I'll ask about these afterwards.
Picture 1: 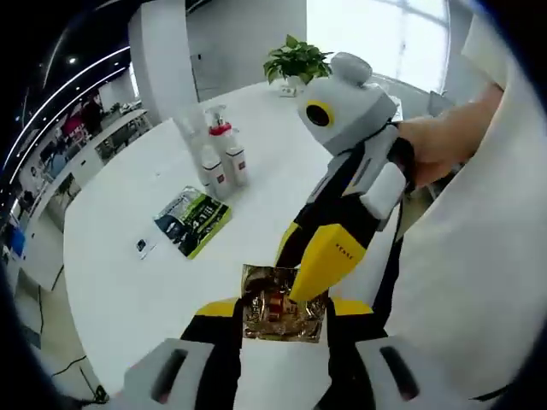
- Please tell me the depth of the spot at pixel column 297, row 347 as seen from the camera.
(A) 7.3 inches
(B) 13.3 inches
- A
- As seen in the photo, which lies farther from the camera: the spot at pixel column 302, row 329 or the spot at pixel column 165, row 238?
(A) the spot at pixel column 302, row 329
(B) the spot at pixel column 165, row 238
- B
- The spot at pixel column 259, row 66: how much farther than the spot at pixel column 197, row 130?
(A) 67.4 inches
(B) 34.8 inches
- A
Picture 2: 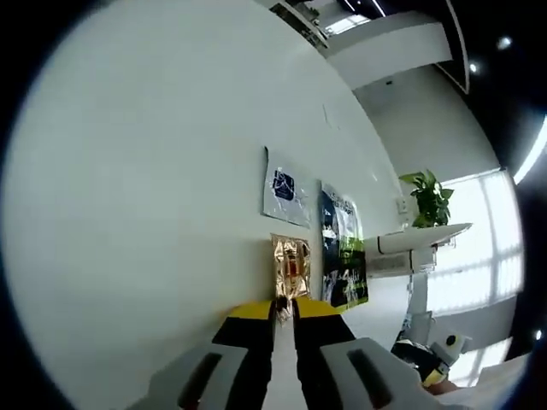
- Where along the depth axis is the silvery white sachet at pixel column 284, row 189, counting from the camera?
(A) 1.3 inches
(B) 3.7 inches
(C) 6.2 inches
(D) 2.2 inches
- C
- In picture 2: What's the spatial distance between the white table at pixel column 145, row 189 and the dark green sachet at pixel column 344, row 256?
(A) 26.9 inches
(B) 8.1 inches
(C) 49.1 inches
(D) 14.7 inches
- B
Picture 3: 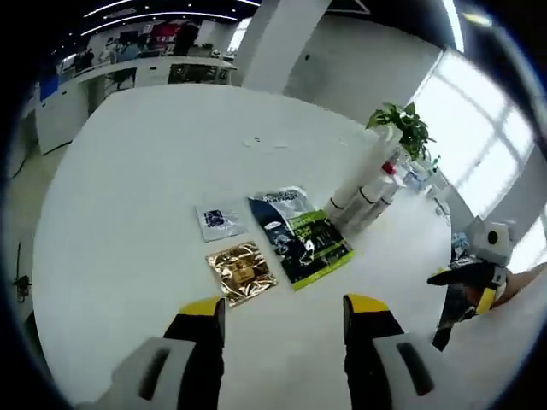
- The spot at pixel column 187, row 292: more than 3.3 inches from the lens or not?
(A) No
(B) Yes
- B
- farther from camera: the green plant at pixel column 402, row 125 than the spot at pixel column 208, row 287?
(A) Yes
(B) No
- A
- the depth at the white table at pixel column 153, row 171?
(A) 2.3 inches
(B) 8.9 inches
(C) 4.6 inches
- B
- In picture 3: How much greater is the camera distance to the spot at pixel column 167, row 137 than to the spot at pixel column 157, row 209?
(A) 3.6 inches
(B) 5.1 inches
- A
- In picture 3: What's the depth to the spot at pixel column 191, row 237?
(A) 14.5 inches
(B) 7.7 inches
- B
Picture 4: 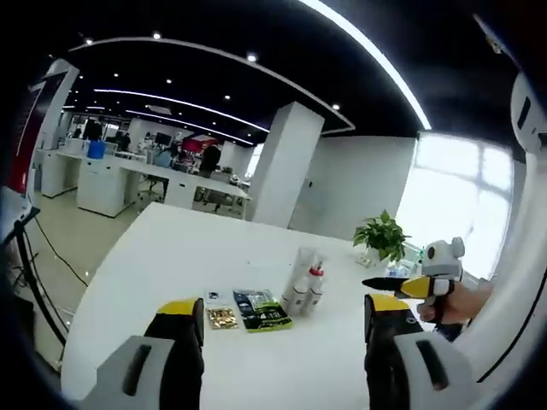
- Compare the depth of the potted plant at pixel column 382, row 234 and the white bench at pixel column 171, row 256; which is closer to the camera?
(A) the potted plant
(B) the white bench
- B
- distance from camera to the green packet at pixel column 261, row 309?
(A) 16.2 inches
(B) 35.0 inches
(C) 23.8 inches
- A
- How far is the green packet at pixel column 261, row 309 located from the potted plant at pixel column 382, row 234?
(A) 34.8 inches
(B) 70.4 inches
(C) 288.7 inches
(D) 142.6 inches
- A
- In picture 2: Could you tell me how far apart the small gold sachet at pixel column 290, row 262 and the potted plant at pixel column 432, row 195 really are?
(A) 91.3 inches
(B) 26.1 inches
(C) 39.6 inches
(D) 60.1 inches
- C
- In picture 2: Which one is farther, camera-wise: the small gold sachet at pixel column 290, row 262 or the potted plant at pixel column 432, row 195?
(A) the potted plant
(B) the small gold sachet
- A
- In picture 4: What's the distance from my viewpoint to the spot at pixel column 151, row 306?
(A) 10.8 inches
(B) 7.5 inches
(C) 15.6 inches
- A
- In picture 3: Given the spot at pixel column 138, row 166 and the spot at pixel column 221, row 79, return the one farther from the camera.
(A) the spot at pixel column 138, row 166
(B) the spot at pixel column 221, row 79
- B
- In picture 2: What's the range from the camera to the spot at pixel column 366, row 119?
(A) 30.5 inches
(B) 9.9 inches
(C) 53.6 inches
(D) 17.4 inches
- A
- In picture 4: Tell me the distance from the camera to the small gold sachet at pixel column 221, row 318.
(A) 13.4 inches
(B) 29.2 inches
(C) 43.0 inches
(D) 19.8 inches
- A
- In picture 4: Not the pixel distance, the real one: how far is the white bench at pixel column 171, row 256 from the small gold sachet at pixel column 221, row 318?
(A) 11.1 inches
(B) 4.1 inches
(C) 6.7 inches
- A
